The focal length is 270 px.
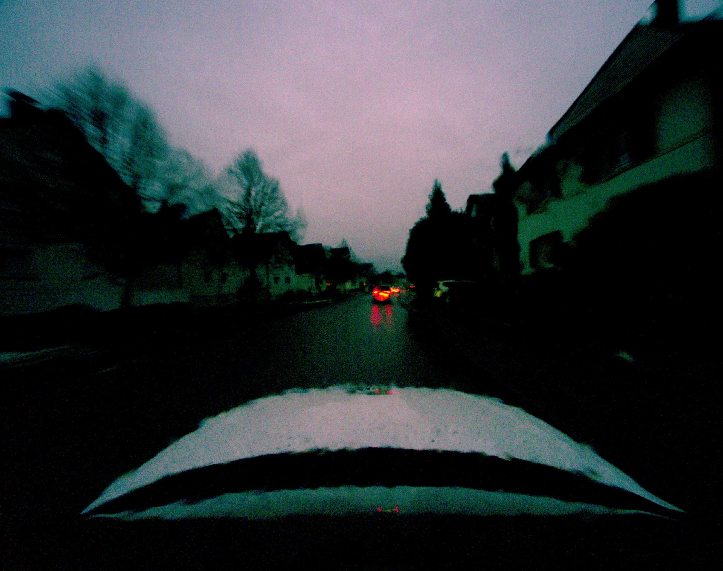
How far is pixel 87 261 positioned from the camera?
15.0m

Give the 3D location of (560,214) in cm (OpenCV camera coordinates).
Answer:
(866, -306, 1207)

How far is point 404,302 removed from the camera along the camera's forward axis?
73.7ft

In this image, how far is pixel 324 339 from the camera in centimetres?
779

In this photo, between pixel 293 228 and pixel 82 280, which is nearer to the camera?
pixel 82 280

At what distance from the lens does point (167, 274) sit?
73.8 ft

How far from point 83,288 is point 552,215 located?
24.3 metres

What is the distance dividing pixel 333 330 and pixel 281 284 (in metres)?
32.1

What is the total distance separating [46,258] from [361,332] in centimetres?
1635

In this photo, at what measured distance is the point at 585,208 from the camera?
34.9 feet

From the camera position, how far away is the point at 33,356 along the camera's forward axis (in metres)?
6.27

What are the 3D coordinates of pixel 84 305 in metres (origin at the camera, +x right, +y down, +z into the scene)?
(-13.31, 0.99, 12.77)

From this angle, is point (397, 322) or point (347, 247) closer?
point (397, 322)

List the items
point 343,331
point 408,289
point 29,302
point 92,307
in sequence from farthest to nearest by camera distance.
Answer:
point 408,289 → point 92,307 → point 29,302 → point 343,331

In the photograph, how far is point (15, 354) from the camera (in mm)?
6445

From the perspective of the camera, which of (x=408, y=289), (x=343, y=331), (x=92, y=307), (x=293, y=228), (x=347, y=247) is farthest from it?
(x=408, y=289)

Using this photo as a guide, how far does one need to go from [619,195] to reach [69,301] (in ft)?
70.5

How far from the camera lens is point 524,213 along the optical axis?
49.2 feet

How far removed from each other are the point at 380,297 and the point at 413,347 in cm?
1878

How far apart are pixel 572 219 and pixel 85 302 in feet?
73.2

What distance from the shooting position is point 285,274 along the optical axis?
134ft

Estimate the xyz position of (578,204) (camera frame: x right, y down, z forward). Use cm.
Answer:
(860, -316, 1095)

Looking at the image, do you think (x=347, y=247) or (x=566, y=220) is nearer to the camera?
(x=566, y=220)
